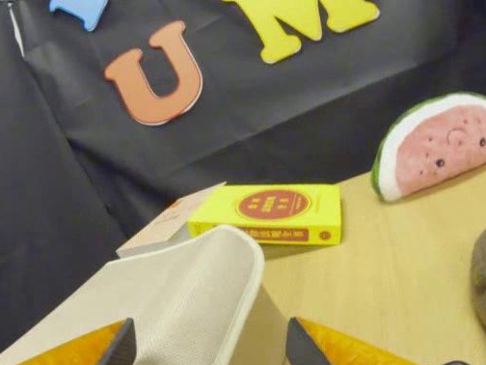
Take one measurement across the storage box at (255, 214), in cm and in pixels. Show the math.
True size ≈ 25.4 cm
Opposite edges: (192, 214), (340, 214)
Size in the image = 340 − 192 = 148 px
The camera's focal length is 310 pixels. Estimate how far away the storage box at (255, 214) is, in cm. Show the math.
Distance = focal length × true size ÷ size in the image = 310 × 25.4 ÷ 148 = 53.2 cm
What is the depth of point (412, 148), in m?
0.44
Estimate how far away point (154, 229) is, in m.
0.64
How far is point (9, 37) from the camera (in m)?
0.95
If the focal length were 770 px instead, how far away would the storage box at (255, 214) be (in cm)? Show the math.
Distance = focal length × true size ÷ size in the image = 770 × 25.4 ÷ 148 = 132.1 cm
